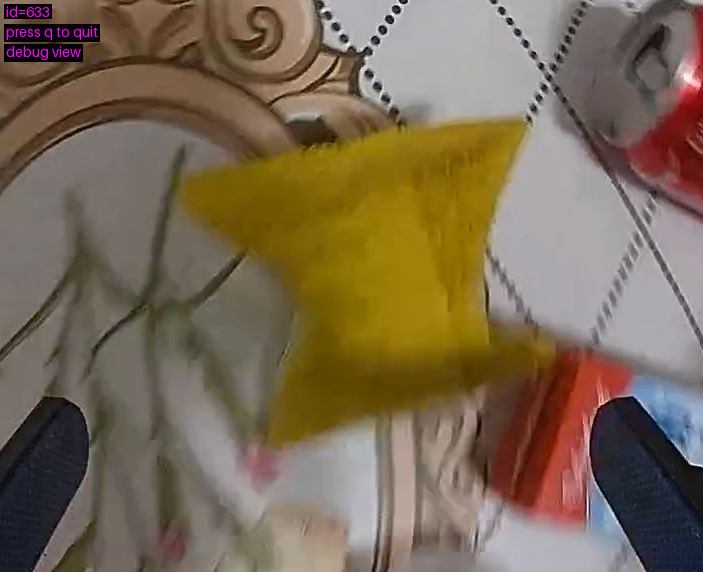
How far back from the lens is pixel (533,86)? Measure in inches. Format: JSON {"estimate_in": 6.2}
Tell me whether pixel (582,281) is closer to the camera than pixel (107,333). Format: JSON {"estimate": false}
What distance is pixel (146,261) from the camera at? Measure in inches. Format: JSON {"estimate_in": 5.4}
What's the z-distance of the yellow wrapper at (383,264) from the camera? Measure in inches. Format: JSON {"estimate_in": 5.8}
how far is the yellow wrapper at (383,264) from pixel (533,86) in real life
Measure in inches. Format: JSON {"estimate_in": 2.6}
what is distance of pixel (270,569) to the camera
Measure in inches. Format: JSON {"estimate_in": 5.5}
